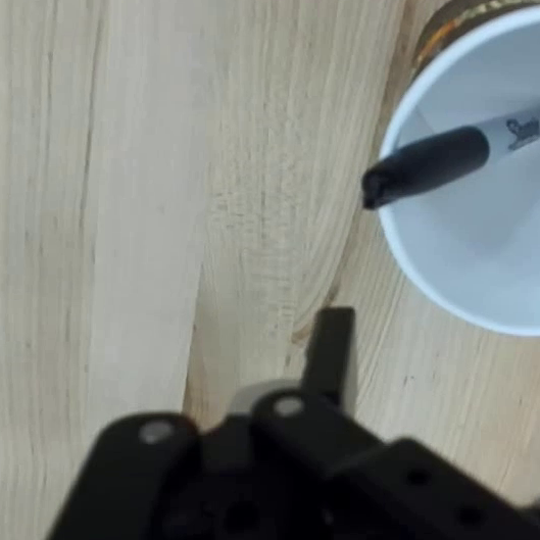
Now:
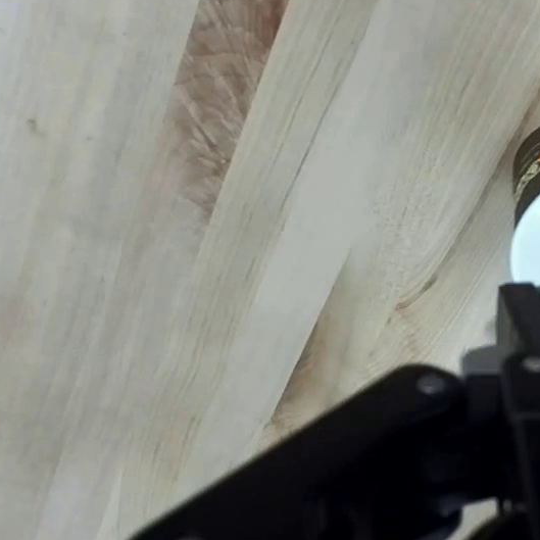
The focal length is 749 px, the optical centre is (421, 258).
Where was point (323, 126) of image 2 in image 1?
[98, 90]
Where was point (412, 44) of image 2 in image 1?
out of view
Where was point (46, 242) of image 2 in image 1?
out of view
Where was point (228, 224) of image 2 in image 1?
[12, 264]
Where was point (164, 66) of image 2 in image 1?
out of view
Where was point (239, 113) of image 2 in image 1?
out of view
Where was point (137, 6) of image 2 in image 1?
out of view
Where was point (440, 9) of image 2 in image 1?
out of view
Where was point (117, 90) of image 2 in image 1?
out of view
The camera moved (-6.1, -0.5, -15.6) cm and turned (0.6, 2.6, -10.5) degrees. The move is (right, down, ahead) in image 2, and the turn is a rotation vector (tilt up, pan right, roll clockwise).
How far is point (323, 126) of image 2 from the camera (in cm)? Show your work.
Same point in image 1: (98, 90)
Lens distortion: small
Without the rotation = (98, 90) rotated by (-0.6, -2.6, 10.5) degrees = (94, 35)
Disparity in x = 94 - 323 = -229 px
Pixels from centre = 94 - 421 = -327 px
Depth = (focal length * move right - pixels from centre * move ahead) / disparity = (749 * (-6.1) - (-327) * (-15.6)) / (-229) = (-4568.9 - 5101.2) / (-229) = -9670.1 / (-229) = 42.2 cm
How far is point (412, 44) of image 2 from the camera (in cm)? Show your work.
Same point in image 1: out of view, so can't triangulate
Depth by eye: about 40.4 cm
